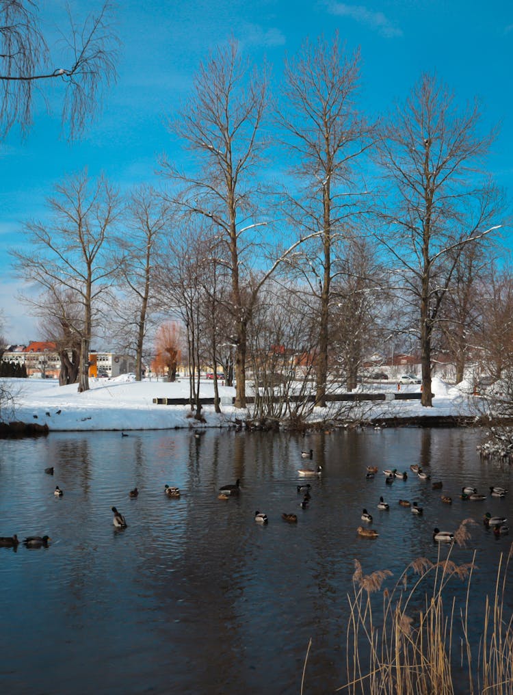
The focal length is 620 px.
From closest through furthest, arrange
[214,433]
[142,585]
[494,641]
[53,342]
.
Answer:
[494,641] → [142,585] → [214,433] → [53,342]

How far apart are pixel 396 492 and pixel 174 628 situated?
9297 millimetres

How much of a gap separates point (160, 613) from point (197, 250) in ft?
87.9

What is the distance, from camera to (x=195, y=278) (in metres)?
32.8

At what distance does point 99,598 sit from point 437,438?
21605mm

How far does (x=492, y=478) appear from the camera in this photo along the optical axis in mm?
17953

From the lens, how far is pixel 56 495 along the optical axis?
14.9 meters

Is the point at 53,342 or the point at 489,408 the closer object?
the point at 489,408

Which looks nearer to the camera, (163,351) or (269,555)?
(269,555)

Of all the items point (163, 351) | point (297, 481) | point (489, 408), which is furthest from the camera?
point (163, 351)

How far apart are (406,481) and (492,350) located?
697 centimetres

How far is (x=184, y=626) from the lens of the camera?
26.2 ft

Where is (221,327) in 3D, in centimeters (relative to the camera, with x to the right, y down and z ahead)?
(-191, -111, 3438)

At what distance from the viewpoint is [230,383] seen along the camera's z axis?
5041 centimetres

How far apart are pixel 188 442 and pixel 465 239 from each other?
21.1 m

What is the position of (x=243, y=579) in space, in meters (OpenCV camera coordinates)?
(-0.20, 3.58, 9.63)

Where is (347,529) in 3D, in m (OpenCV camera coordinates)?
(1.81, 3.61, 12.34)

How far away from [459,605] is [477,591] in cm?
65

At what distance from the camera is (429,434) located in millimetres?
29609

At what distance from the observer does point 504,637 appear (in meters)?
7.88

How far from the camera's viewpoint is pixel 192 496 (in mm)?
15289

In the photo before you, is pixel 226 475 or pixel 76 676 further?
pixel 226 475

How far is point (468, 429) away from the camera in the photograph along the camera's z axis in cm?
3175
